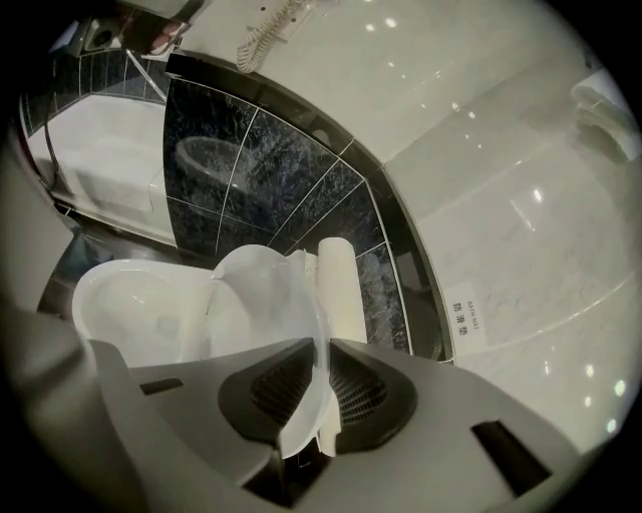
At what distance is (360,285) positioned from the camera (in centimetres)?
33.8

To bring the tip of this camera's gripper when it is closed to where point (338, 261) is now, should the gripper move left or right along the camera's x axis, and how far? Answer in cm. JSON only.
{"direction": "right", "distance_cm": 4.2}

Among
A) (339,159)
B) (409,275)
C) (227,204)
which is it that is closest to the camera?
(409,275)

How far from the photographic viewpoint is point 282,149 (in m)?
0.327

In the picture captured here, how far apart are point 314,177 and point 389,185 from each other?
0.211 m

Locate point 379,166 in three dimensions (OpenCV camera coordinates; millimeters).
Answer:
(162, -260, 371)

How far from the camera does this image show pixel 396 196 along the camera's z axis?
1.021 ft

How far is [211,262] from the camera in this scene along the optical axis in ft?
2.534

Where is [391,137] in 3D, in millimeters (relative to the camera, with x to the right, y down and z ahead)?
(174, -304, 298)

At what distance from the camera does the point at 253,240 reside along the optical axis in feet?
2.211

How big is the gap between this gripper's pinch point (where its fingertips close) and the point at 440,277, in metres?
0.221

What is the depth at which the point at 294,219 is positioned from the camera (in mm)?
566

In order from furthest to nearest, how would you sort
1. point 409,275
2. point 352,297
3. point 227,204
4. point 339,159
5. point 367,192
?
point 227,204 > point 367,192 > point 339,159 > point 352,297 > point 409,275

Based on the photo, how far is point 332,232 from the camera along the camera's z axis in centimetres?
48.9

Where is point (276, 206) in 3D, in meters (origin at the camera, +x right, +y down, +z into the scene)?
(-0.159, -0.184, 0.501)

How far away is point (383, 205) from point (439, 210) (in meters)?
0.136

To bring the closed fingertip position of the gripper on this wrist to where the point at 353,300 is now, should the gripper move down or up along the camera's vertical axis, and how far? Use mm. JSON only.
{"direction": "down", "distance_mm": 27}

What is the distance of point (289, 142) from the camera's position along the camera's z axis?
12.32 inches

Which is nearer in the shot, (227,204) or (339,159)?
(339,159)

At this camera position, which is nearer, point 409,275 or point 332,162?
point 409,275

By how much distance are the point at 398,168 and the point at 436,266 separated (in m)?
0.261

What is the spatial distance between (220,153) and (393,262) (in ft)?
1.644

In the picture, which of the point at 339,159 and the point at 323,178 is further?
the point at 323,178

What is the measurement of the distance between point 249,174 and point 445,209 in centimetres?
48.5

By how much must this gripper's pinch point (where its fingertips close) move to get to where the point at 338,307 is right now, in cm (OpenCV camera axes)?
(3.7, 3.4, 16.2)

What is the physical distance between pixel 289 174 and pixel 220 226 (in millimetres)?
394

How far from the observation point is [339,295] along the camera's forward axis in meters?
0.279
